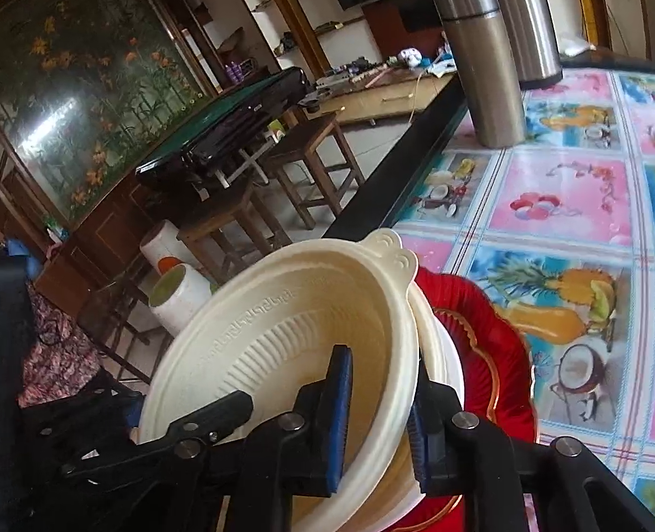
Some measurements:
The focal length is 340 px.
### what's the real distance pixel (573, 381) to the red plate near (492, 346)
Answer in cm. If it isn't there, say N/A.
6.2

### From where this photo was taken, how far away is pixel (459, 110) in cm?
43.5

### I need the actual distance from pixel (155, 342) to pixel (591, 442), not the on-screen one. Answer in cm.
205.2

